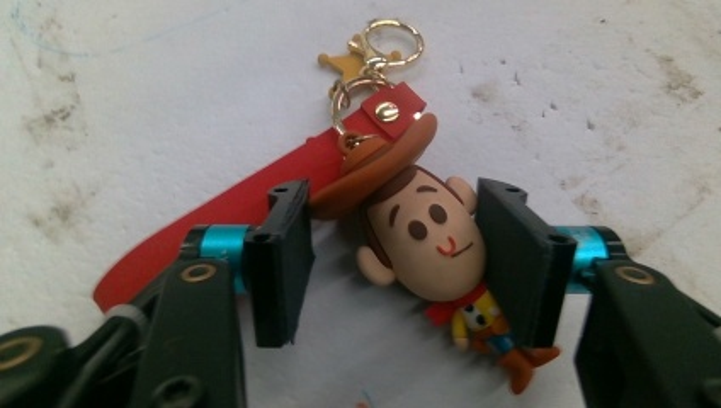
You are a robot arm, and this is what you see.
Prompt: How far from the camera would you say the spot at (546, 259) is? Report lengths in m.
Response: The spot at (546, 259) sits 0.066 m from the camera.

Prompt: Estimate how far from the lens the spot at (203, 279) is. Report lengths in m.
Response: The z-distance from the camera to the spot at (203, 279) is 0.063 m.

Prompt: The spot at (133, 228) further away than the spot at (463, 58)? Reply YES or NO.
Response: NO

Prompt: Does the spot at (361, 293) appear closer to the camera than the spot at (497, 53) in this picture? Reply YES or NO.
Response: YES

Prompt: How far away from the viewer does the spot at (56, 94) sit? Report lengths in m.
Response: The spot at (56, 94) sits 0.128 m from the camera.

Prompt: what's the real distance the spot at (546, 259) to the spot at (361, 293)
Report lengths in m.
Response: The spot at (361, 293) lies at a distance from the spot at (546, 259) of about 0.052 m.

Prompt: Report the point-to-point distance between the spot at (497, 53) and the spot at (133, 228). Report lengths in m.
Response: The real-world distance between the spot at (497, 53) and the spot at (133, 228) is approximately 0.141 m.

